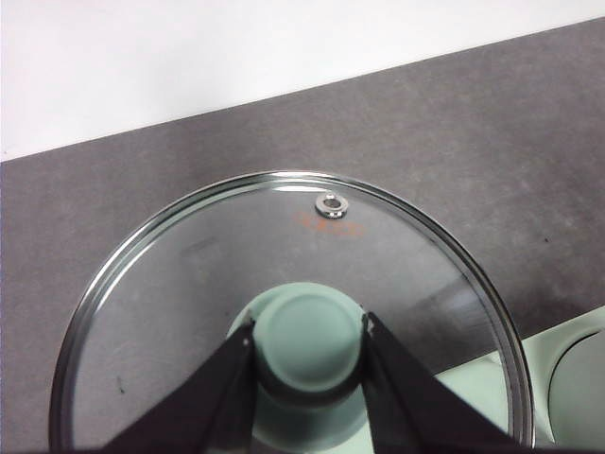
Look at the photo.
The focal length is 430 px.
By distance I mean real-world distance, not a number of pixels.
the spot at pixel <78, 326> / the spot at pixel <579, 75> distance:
68 cm
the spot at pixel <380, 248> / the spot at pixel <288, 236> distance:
4 cm
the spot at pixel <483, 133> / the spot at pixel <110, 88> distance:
43 cm
